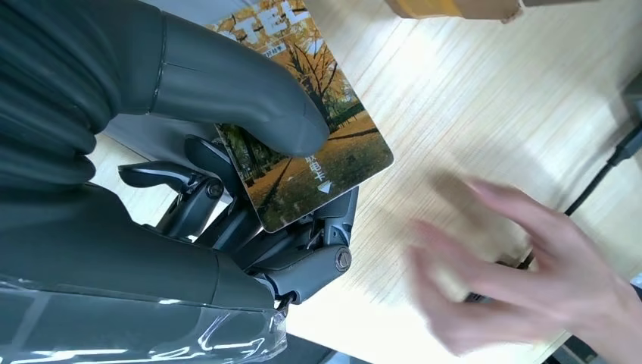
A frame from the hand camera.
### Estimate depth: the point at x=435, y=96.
20.1cm

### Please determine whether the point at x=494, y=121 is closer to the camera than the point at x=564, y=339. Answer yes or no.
Yes

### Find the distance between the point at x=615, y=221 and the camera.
29.3cm

